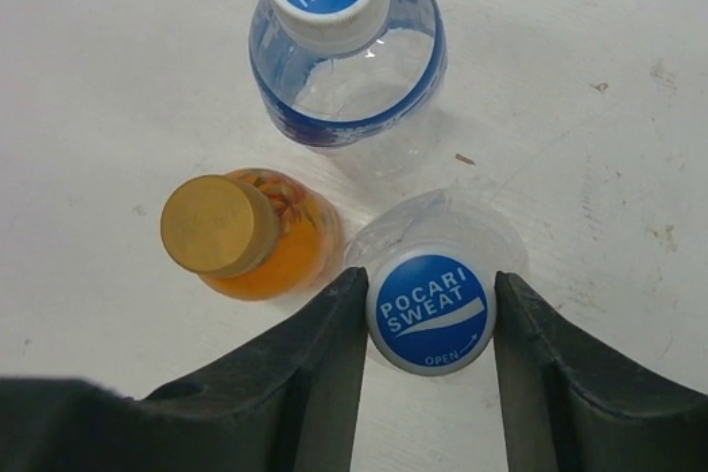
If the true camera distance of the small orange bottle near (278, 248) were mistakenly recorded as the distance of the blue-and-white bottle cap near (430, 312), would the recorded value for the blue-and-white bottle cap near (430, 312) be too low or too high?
too high
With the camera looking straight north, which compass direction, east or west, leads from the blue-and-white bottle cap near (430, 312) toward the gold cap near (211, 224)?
west
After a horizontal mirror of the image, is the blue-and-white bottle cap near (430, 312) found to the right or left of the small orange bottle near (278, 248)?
left
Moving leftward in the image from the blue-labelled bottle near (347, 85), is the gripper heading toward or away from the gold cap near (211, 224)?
toward
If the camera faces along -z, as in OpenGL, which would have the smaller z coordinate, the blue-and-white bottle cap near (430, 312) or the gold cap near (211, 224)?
the gold cap
